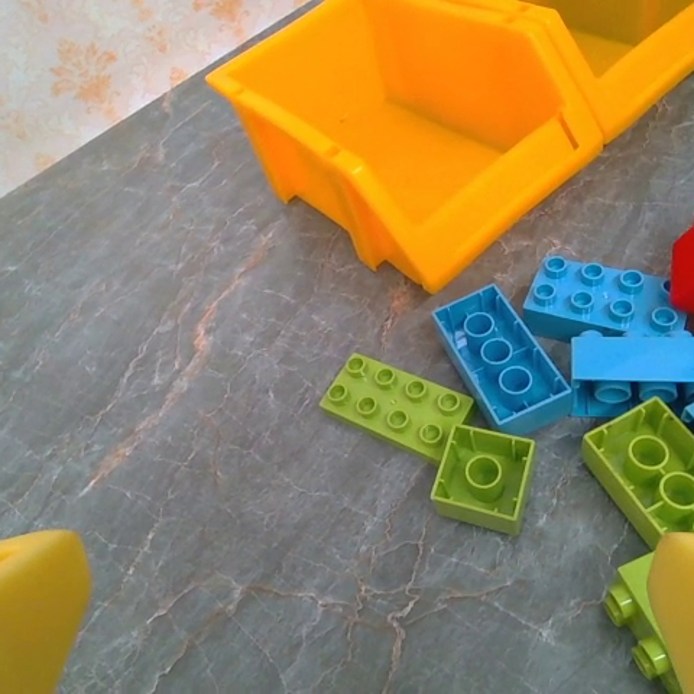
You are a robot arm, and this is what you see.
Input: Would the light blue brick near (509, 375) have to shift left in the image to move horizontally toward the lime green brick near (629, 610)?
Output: No.
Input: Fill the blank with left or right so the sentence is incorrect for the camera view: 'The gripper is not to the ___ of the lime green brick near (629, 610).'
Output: Left.
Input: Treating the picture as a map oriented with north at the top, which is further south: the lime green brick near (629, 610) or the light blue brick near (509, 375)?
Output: The lime green brick.
